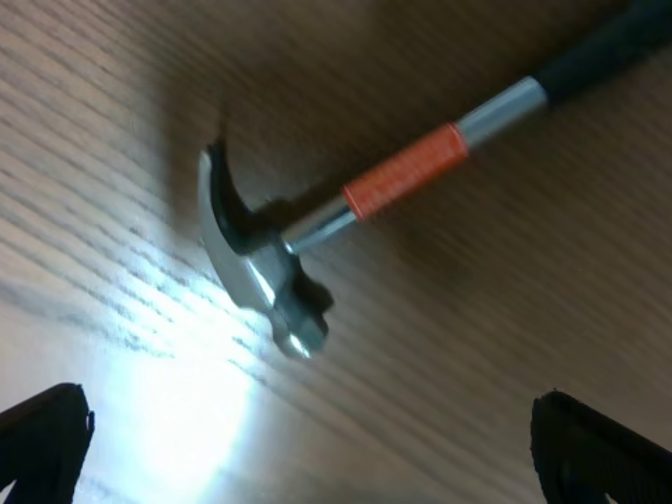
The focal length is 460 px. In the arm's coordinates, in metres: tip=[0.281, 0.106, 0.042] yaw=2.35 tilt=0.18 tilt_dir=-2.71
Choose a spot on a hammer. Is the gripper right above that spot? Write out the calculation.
Hammer: pixel (255, 247)
Spot straight below the gripper: (300, 325)
Error right in the image ≈ -0.014 m
Error up in the image ≈ 0.025 m
Image right, in the arm's axes = (cos(yaw), sin(yaw)) = (cos(2.35), sin(2.35)) = (-0.703, 0.711)
Image up, in the arm's axes = (-sin(yaw), cos(yaw)) = (-0.711, -0.703)
Move = error right * image right + error up * image up = -0.014 * (-0.703, 0.711) + 0.025 * (-0.711, -0.703) = (-0.008, -0.028) m
New position = tip + move = (0.281, 0.106) + (-0.008, -0.028) = (0.273, 0.078) m
Length of the move = sqrt((-0.008)^2 + (-0.028)^2) = 0.029 m
Lined up (within 0.02 m)? 0.029 >= 0.02, so no
